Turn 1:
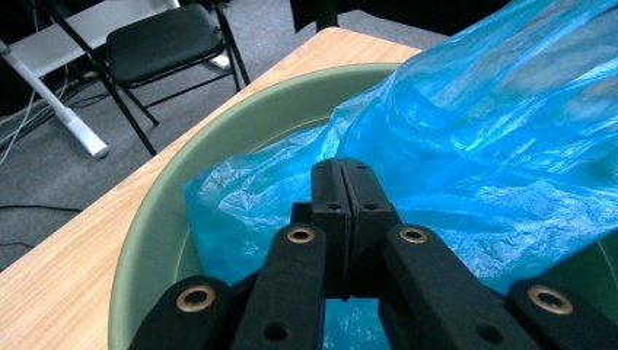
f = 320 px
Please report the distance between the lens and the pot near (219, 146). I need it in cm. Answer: 17.9
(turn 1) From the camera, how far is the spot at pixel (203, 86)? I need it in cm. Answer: 159.0
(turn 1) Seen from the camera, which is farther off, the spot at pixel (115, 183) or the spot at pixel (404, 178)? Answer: spot at pixel (115, 183)
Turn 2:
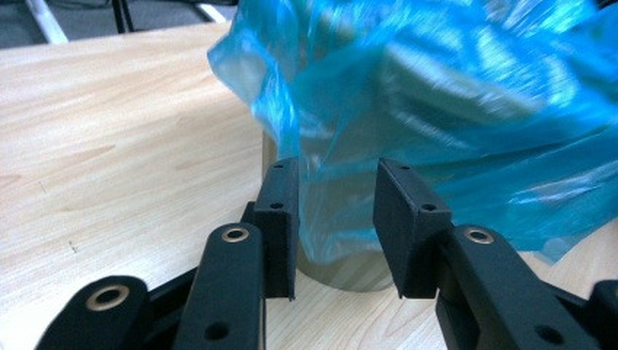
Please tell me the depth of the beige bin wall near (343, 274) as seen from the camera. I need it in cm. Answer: 23.0
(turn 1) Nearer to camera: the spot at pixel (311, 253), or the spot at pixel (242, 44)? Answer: spot at pixel (311, 253)
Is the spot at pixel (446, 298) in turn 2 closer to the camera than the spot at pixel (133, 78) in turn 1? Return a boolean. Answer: true
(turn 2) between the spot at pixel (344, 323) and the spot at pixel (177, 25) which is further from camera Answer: spot at pixel (177, 25)
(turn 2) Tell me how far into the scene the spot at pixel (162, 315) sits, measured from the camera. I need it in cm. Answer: 6.3
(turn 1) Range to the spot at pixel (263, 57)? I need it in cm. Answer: 171.5
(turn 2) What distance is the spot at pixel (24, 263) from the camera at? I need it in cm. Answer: 21.6
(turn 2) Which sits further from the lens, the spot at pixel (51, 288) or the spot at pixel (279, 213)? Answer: spot at pixel (51, 288)
